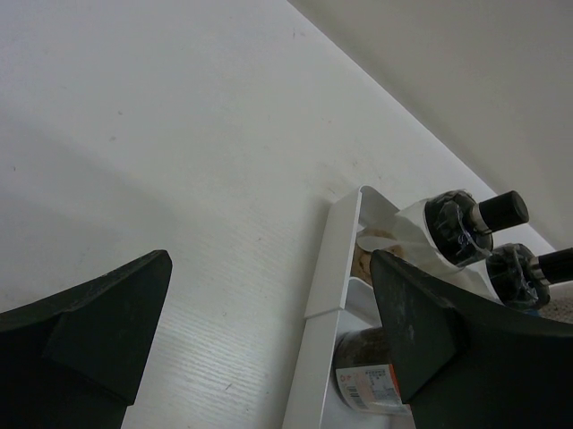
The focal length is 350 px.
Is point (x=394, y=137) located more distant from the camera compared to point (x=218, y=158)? yes
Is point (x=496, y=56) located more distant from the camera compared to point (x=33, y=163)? yes
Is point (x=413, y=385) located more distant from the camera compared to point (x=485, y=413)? yes
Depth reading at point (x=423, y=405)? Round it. about 9 centimeters
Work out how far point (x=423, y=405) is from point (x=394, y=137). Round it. about 45 centimeters
